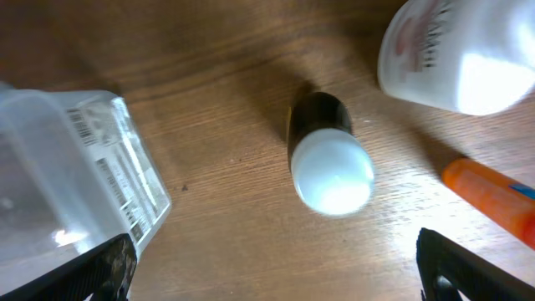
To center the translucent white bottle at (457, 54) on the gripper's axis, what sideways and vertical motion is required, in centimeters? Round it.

7cm to the right, then 6cm up.

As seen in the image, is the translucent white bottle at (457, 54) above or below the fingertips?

Above.

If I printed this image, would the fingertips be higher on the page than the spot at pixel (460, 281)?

Yes.

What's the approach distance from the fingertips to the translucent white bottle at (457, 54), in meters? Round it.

~0.04m.

